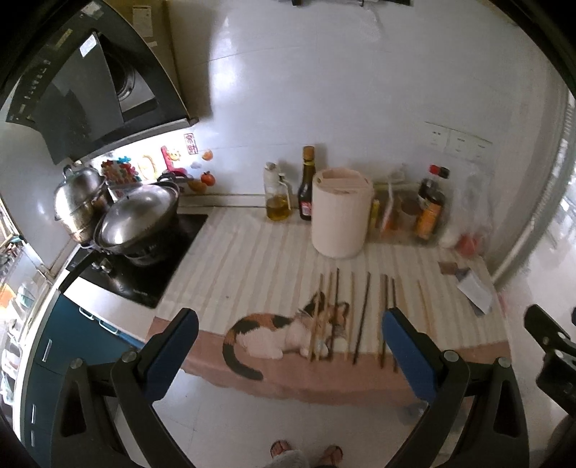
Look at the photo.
max dimension of the pale pink cylindrical holder at pixel [342, 195] = 9.4 inches
measured depth of the pale pink cylindrical holder at pixel [342, 195] = 18.3 inches
sensor-to-dark bottle at pixel [305, 192] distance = 25.2 inches
width across the pale pink cylindrical holder at pixel [342, 195] = 5.6 inches
